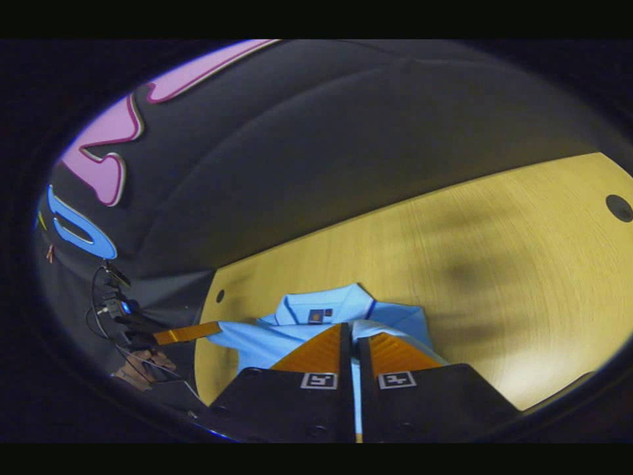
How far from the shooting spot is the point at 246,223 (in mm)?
385

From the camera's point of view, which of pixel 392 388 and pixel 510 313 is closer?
pixel 392 388

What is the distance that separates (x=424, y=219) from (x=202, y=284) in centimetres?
75.0

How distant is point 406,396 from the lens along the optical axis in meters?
0.049

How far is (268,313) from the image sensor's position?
396 mm

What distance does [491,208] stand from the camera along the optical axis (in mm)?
211

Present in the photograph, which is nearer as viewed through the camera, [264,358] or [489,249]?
[489,249]

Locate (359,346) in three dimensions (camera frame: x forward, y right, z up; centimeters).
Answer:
(10.2, 2.2, -7.0)

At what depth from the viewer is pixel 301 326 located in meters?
0.291

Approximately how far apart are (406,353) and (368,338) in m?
0.029

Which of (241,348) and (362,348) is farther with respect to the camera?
(241,348)

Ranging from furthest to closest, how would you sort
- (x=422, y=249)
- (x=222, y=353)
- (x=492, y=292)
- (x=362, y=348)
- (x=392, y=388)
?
(x=222, y=353) > (x=422, y=249) > (x=492, y=292) > (x=362, y=348) > (x=392, y=388)

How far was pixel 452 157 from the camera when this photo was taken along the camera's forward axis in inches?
9.01

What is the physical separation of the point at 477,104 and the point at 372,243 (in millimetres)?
287

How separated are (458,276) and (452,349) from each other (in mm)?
100

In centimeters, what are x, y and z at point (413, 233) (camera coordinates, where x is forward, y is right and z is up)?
(29.5, 14.6, 0.7)

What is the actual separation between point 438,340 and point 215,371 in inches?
20.78

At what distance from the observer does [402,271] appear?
265 mm

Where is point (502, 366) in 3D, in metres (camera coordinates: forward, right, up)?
(0.104, 0.172, -0.144)

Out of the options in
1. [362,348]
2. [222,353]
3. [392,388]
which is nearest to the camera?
[392,388]

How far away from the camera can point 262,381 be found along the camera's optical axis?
6.4cm

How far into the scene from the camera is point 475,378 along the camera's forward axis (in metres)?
0.046

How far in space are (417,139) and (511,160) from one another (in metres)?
0.168
